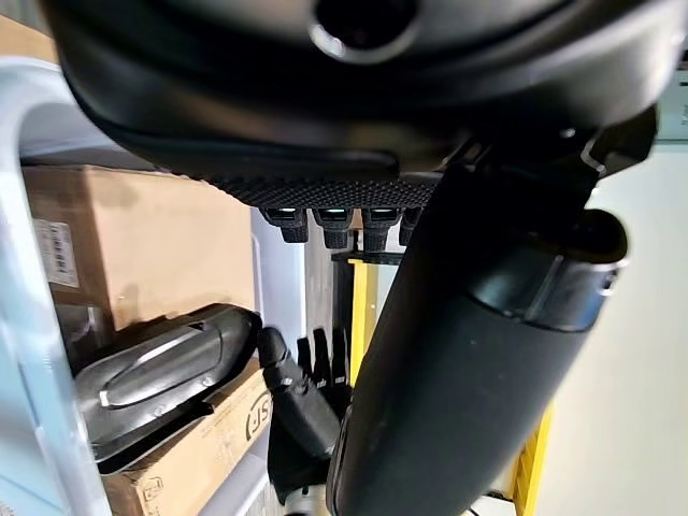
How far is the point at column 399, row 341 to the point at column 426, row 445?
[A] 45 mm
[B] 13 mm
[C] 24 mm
C
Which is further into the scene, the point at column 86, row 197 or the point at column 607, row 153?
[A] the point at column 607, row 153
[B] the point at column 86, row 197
B
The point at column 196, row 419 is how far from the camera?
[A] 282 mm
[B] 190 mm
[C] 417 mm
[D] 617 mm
C
